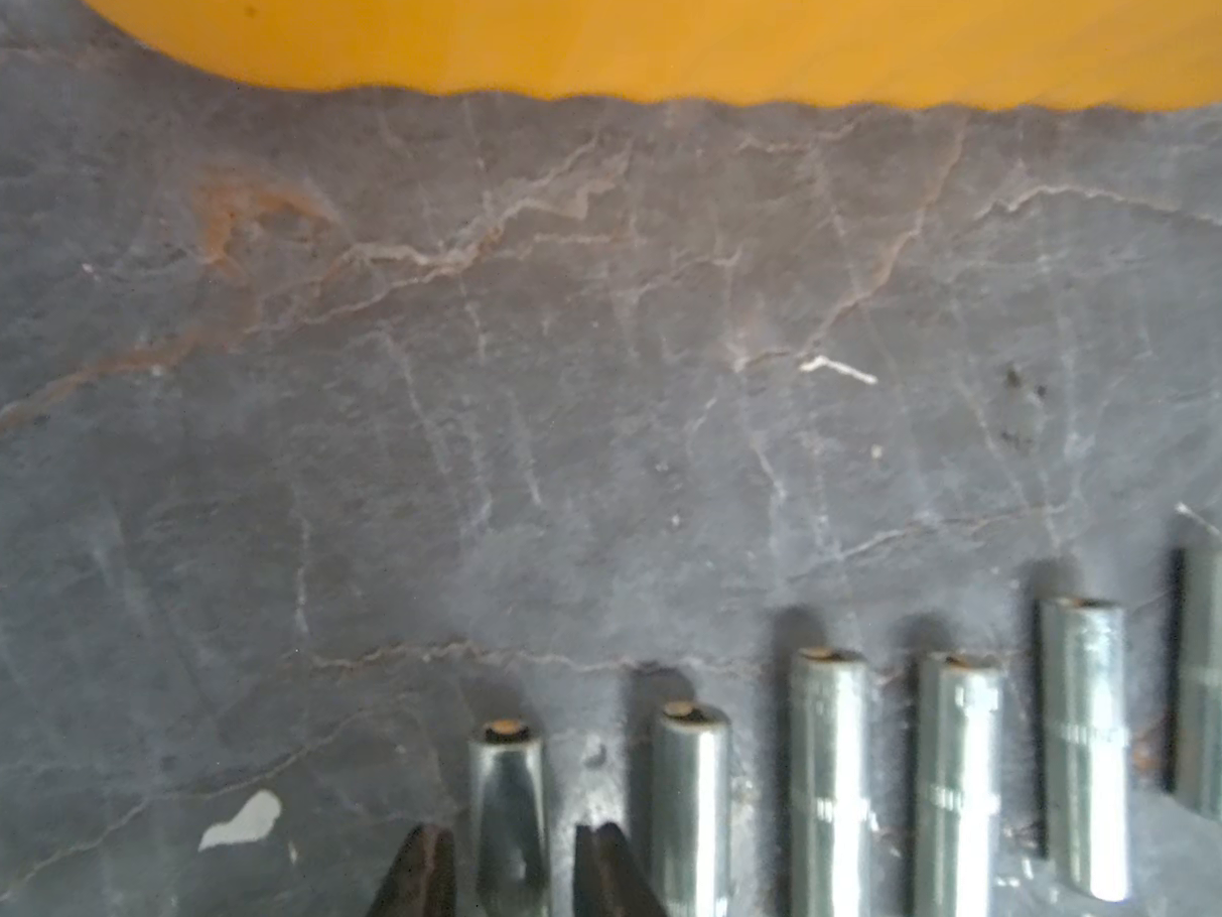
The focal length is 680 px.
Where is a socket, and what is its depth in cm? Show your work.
Location: (510, 832)
Edges: (474, 894), (550, 892)
Apparent size = sqrt((550 - 474)^2 + (894 - 892)^2) = 76 px
Physical size: about 1.1 cm
Distance = focal length * physical size / apparent size = 680 * 1.1 / 76 = 9.8 cm
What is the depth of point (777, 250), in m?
0.115
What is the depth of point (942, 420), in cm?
12.1
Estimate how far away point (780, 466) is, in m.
0.115
